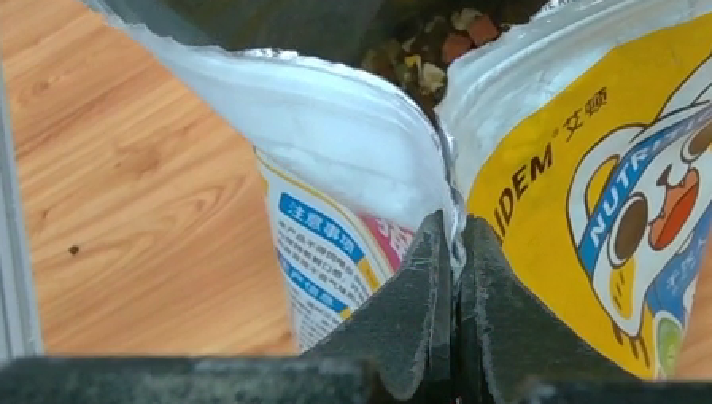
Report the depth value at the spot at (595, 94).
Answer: ~16.1 cm.
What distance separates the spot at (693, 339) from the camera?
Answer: ~36.4 cm.
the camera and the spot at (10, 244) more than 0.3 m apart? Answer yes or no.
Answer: Yes.
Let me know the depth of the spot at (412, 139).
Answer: ~13.6 cm.
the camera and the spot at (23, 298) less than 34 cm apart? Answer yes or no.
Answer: No.
